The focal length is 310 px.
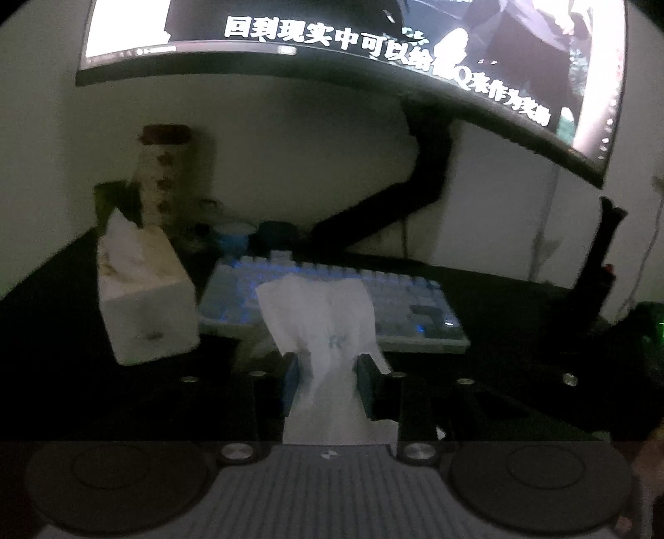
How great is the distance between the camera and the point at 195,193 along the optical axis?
1.578ft

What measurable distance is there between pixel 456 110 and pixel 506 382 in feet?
0.965

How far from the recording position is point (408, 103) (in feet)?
0.714

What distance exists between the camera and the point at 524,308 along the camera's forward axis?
1.611 feet

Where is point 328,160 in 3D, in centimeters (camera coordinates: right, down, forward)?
(0.4, -20.8, 47.4)

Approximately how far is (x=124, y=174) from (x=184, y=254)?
0.212 m

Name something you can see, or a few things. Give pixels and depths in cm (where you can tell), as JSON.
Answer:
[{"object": "patterned tall canister", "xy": [164, 178], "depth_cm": 39.5}, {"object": "backlit keyboard", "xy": [409, 308], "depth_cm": 36.4}, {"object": "lit monitor", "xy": [332, 42], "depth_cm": 18.2}, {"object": "black stand", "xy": [598, 270]}, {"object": "white tissue box", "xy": [145, 290], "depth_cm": 21.5}]

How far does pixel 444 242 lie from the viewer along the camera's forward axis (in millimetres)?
566

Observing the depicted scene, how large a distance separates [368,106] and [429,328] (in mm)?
353

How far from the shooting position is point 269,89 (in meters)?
0.408

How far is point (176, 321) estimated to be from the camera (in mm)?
249

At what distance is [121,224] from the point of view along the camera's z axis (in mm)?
269

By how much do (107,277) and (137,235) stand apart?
0.261ft

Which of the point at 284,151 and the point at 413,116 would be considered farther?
the point at 284,151

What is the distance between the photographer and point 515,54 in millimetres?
185

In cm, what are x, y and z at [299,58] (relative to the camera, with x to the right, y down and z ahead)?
(-2.1, -17.6, 18.8)

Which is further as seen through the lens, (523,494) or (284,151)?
(284,151)

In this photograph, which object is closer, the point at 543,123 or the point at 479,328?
the point at 543,123
